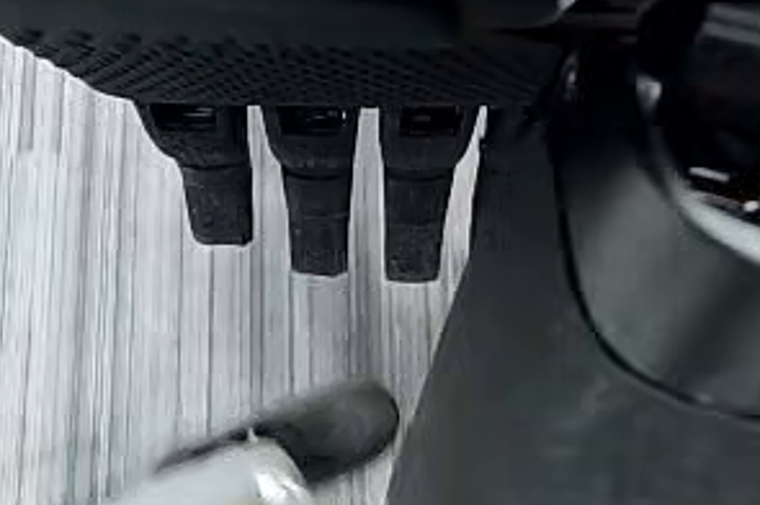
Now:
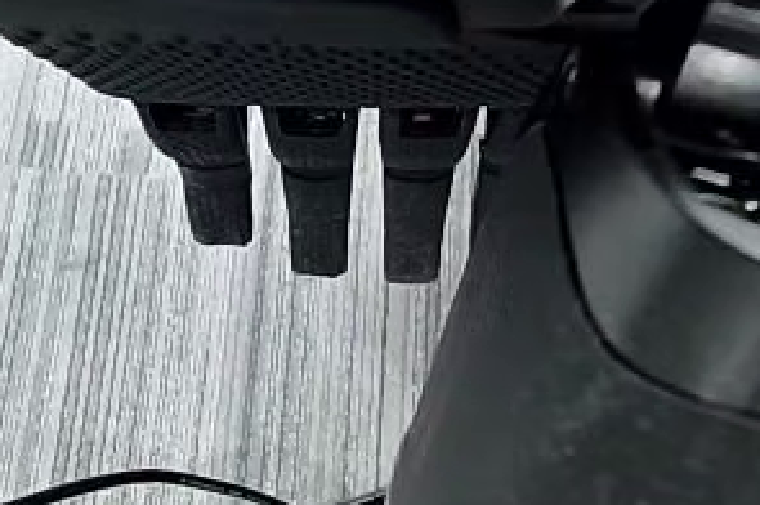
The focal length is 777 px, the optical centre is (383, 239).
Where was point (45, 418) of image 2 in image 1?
out of view
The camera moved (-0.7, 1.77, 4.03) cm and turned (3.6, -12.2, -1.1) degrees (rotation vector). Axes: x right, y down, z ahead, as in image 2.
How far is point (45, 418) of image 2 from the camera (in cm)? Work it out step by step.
Same point in image 1: out of view, so can't triangulate
Depth by eye ≈ 54.3 cm
